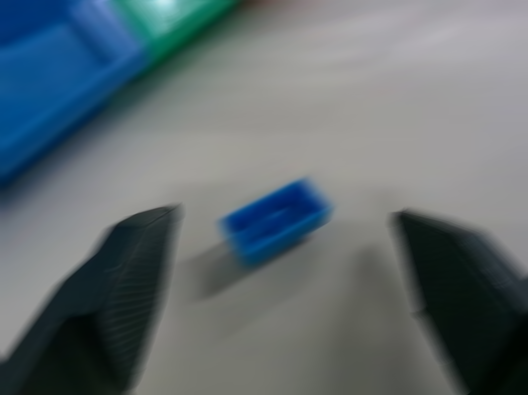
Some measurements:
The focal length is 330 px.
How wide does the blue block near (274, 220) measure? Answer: about 20 mm
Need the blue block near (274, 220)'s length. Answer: about 33 mm
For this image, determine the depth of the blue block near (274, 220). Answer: about 112 mm
